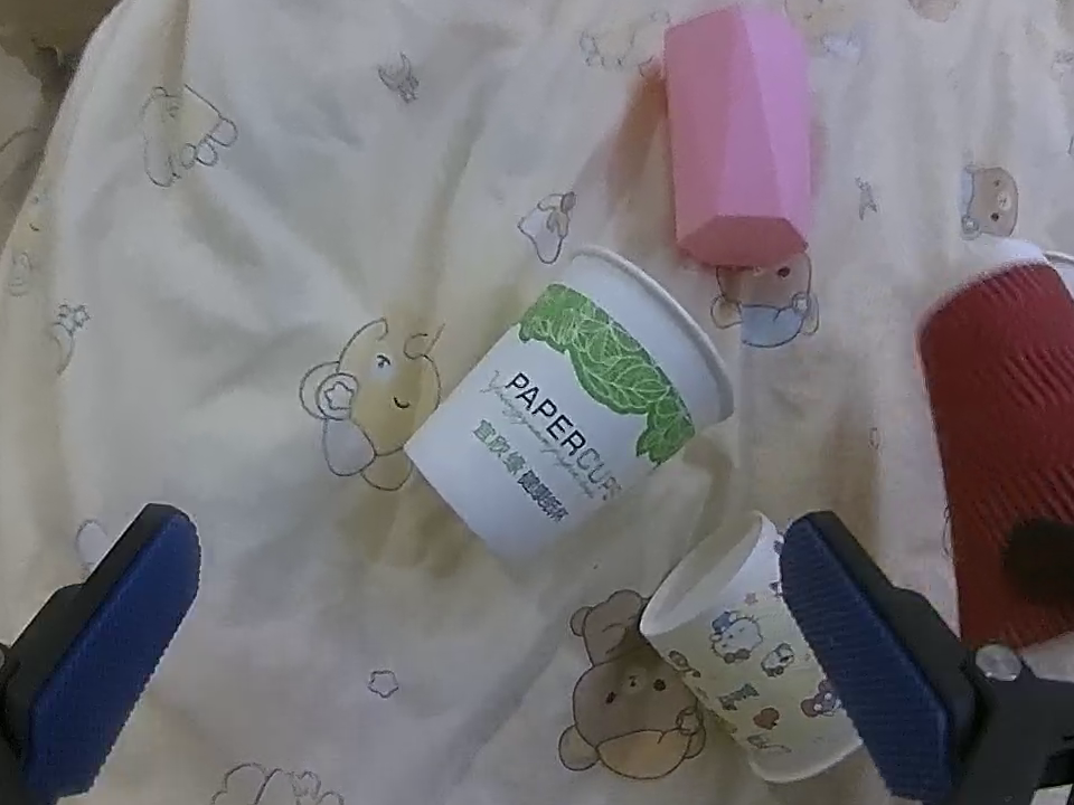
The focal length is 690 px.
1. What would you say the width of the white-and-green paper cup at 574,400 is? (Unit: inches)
2.3in
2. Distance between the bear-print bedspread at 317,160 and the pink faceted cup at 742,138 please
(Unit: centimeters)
15.6cm
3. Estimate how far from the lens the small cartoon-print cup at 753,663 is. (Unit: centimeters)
16.9cm
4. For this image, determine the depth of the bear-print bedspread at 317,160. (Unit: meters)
0.230m
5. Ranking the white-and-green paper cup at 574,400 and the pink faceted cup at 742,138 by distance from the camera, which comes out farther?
the pink faceted cup
